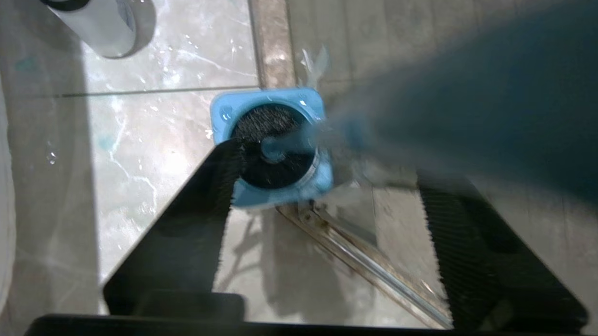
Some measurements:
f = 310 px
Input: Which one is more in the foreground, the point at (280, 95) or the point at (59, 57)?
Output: The point at (280, 95)
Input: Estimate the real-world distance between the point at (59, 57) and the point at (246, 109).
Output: 29.4 centimetres
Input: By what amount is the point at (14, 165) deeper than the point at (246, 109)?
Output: 10.9 centimetres
